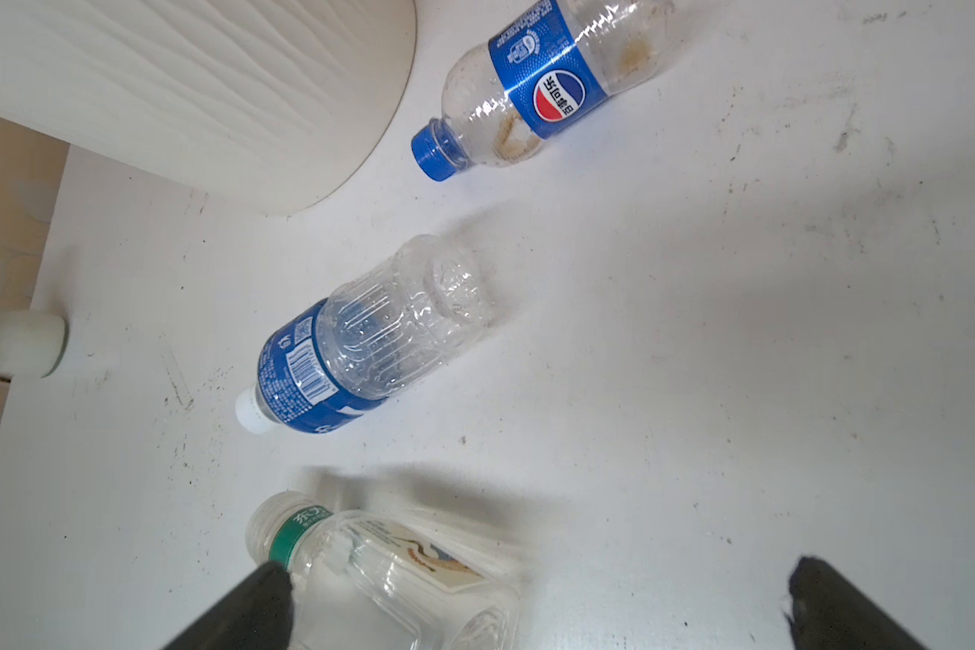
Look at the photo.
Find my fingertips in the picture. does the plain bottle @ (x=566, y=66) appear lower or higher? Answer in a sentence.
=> In the picture, the plain bottle @ (x=566, y=66) appears higher than the fingertips.
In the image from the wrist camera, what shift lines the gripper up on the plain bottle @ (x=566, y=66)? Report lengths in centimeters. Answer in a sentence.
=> Jog 1.5 centimetres right and 7.4 centimetres up.
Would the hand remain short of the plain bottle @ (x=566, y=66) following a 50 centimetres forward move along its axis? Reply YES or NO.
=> NO
